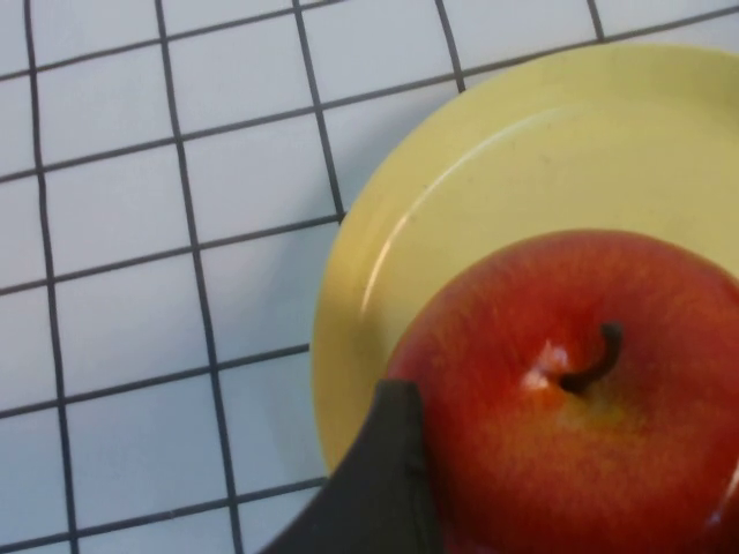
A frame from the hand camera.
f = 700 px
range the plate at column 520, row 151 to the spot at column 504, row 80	2 cm
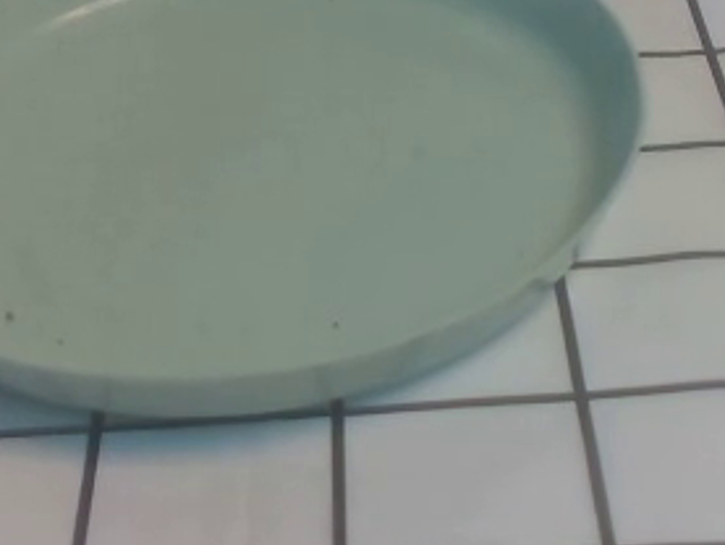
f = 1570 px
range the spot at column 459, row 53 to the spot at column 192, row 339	12 cm
